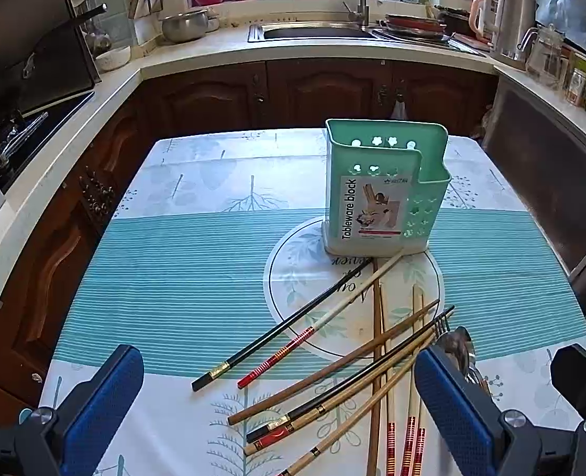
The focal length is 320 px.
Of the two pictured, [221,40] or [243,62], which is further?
[221,40]

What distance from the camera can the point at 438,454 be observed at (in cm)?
21.6

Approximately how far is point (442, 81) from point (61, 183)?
1.06 metres

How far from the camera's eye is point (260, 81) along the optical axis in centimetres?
85.2

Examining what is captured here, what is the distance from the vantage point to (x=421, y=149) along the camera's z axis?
0.34 meters

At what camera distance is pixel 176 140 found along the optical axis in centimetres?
60.2

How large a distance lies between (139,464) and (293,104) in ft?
3.07

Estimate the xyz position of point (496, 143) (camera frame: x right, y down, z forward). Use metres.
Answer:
(0.696, -0.330, 0.906)

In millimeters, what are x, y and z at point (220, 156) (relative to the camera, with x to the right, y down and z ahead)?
(-125, -143, 543)

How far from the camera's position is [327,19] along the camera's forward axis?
117.2 cm

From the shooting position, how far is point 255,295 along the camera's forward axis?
34.0 centimetres

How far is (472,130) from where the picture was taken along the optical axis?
0.99m

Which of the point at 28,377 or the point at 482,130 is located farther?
the point at 482,130

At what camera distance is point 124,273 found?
36.8 cm

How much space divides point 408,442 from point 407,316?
0.13 metres

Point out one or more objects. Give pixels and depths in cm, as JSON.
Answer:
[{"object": "green utensil holder", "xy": [386, 188], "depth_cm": 30.3}, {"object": "stove", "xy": [15, 133], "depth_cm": 49.9}]

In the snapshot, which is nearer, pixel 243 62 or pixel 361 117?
pixel 243 62

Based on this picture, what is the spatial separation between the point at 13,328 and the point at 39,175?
0.782ft
